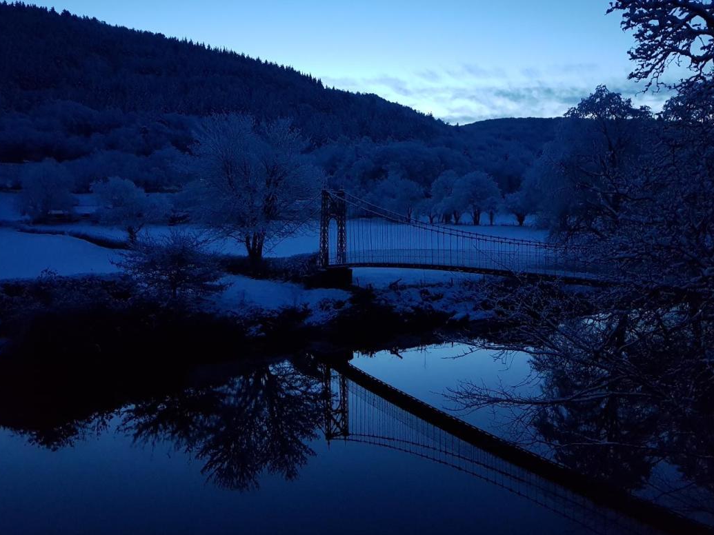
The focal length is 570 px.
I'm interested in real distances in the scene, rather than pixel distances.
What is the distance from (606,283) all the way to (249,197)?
1906 cm

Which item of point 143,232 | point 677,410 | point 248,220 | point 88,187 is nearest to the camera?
point 677,410

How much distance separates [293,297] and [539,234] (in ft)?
65.2

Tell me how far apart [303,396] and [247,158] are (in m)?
13.2

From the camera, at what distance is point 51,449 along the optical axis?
39.4ft

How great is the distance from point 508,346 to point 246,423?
28.2 feet

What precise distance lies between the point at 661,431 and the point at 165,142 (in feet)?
185

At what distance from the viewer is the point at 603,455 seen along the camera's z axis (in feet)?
31.8

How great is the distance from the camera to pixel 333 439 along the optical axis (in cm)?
1261

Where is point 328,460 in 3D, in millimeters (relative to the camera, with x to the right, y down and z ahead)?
(-562, 3826, 11457)

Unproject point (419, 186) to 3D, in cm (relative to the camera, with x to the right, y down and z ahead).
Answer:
(545, -705, 4948)

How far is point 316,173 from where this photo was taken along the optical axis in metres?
28.5

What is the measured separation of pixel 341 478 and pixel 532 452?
11.5 feet

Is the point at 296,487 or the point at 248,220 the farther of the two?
the point at 248,220

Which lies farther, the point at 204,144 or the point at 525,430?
the point at 204,144

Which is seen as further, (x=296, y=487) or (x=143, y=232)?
(x=143, y=232)

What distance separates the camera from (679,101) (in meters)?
5.59

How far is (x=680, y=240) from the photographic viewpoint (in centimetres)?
486

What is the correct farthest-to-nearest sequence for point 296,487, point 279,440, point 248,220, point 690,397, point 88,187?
point 88,187
point 248,220
point 279,440
point 296,487
point 690,397

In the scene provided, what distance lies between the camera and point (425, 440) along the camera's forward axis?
39.4 ft

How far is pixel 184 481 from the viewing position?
10.6 meters

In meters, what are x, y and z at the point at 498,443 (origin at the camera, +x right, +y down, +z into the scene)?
(2.74, 3.41, 11.14)

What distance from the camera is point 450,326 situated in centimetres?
2254
